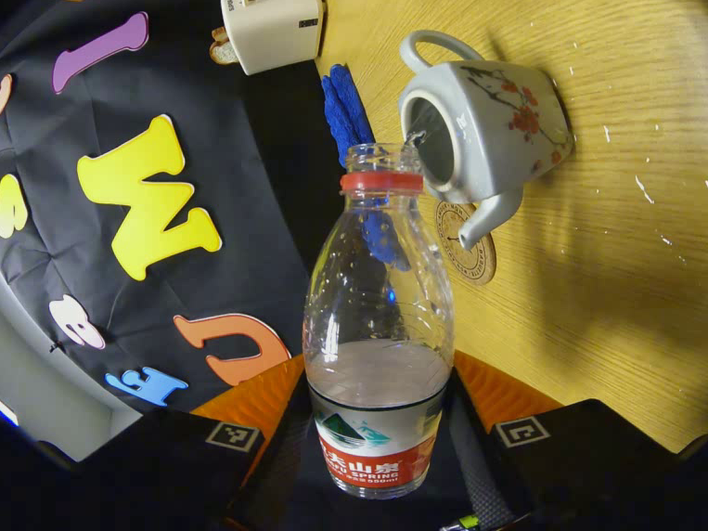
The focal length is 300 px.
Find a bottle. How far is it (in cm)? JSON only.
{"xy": [379, 292], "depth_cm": 9.0}
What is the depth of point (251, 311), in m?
0.638
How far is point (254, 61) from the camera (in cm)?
37.0
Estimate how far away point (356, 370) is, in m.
0.088
